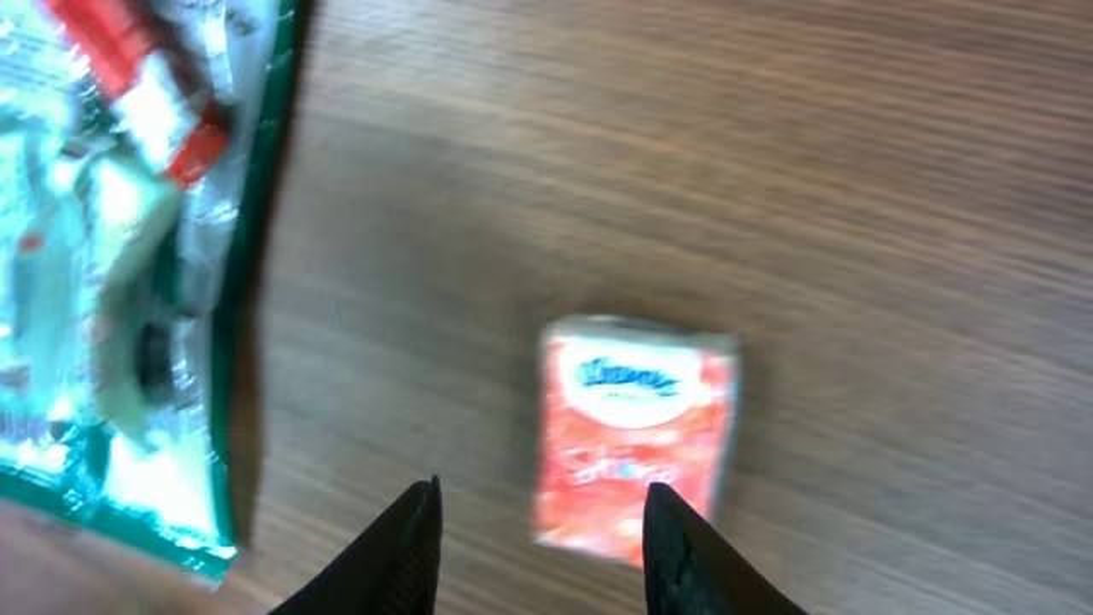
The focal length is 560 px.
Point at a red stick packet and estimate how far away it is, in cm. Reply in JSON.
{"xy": [639, 378], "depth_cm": 15.5}
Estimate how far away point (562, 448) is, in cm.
16.5
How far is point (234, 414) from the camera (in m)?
0.237
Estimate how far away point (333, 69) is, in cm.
18.9
